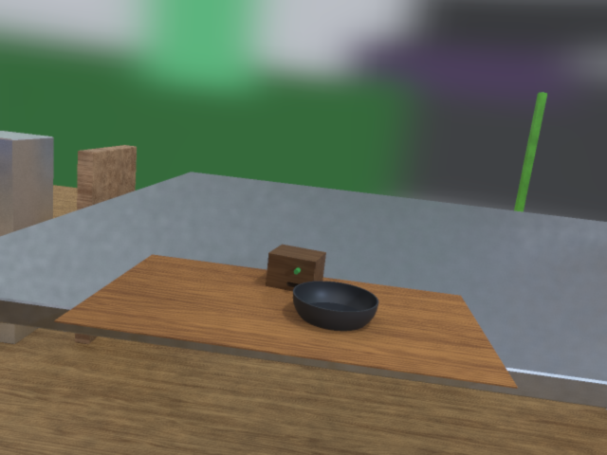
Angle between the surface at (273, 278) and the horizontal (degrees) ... 90 deg
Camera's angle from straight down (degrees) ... 78 deg
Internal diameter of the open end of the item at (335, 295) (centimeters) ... 9 centimeters
